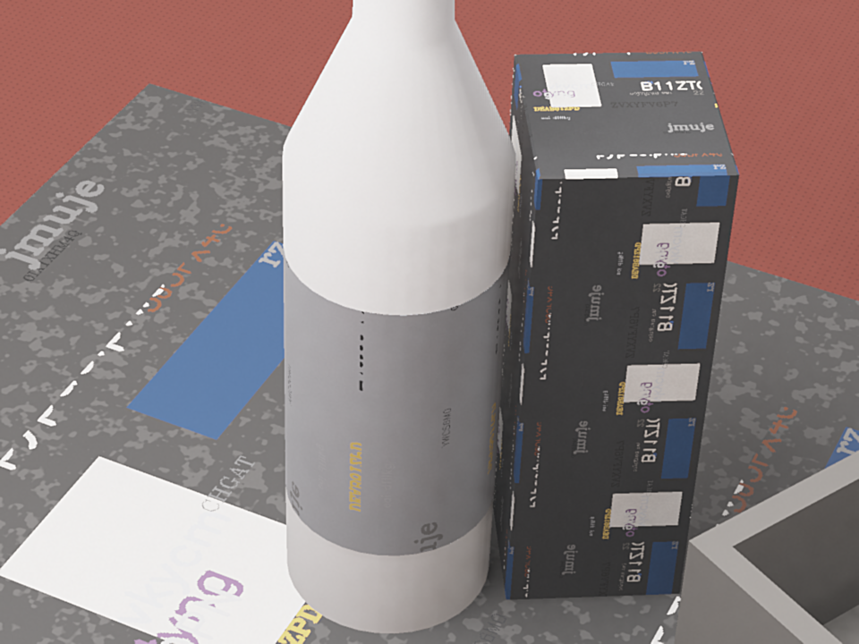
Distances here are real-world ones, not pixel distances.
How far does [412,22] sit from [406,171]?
0.047m

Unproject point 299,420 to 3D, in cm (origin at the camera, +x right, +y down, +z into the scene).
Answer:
(-4.5, 3.4, 81.3)

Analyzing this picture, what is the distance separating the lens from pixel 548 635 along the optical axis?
2.813ft

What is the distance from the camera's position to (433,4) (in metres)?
0.715

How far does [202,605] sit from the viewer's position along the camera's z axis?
0.864 metres

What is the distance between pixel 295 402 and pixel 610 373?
0.109 metres

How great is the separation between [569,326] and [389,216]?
8.5 centimetres

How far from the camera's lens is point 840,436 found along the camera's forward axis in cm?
94.6

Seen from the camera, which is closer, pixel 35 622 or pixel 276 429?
pixel 35 622

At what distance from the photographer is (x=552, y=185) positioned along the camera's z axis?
74.9cm

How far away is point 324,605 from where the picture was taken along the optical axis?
857 millimetres

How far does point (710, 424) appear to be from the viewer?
94.9cm

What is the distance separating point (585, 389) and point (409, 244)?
99 millimetres

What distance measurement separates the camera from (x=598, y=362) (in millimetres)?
798

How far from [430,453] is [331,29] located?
2093 millimetres

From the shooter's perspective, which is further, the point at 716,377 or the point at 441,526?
the point at 716,377

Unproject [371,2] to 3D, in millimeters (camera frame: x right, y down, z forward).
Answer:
(-18, -97, 715)

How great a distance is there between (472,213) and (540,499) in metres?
0.138

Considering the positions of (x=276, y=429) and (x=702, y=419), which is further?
(x=276, y=429)

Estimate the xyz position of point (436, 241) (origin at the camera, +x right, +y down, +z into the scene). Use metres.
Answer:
(0.002, -0.025, 0.744)

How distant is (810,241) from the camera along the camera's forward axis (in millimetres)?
2557
